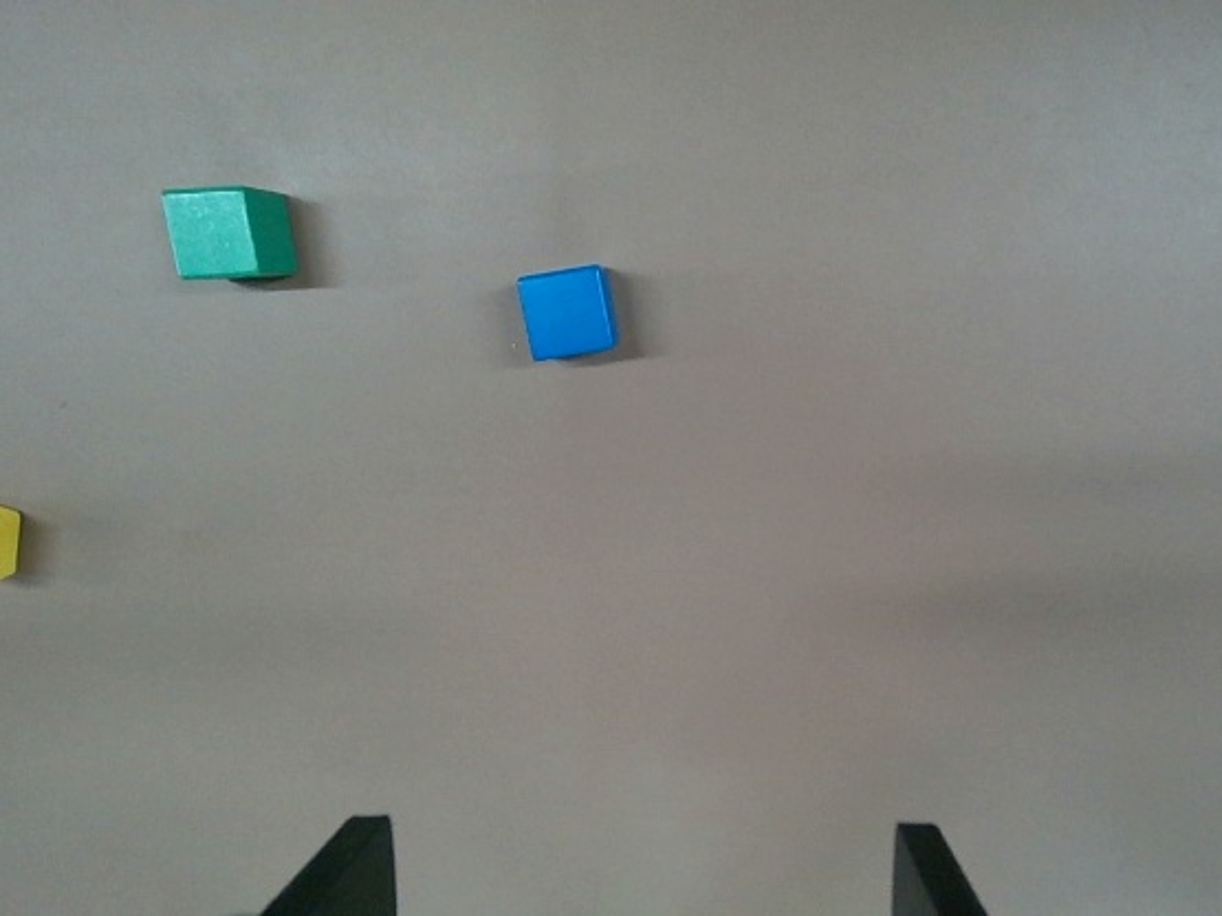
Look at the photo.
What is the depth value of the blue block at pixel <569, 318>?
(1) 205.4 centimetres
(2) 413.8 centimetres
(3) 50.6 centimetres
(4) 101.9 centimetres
(3) 50.6 centimetres
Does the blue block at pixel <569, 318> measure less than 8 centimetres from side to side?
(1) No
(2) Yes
(2) Yes
